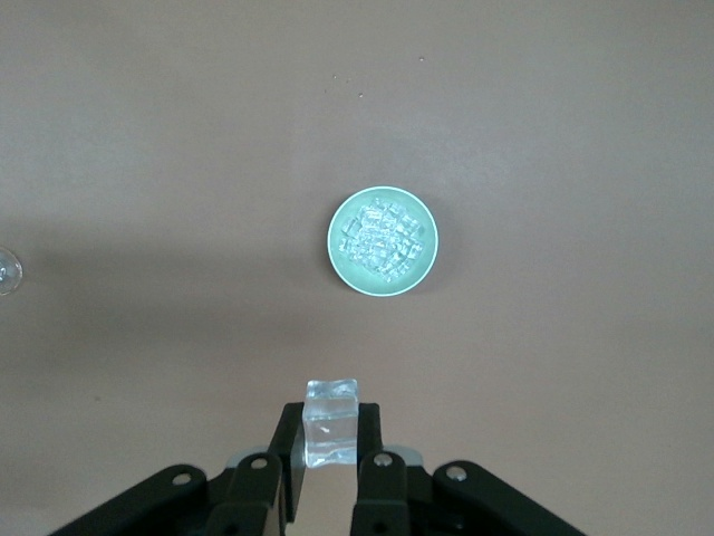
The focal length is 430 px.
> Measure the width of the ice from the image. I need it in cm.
9.6 centimeters
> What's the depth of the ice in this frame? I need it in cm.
55.5 centimeters
